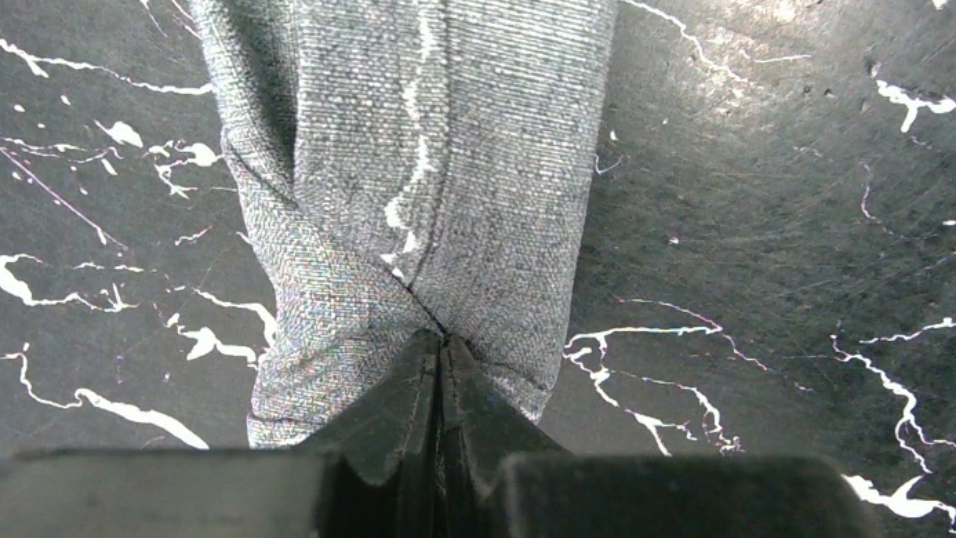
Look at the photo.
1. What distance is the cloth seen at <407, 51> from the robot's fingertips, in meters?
I'd put it at 0.069 meters.
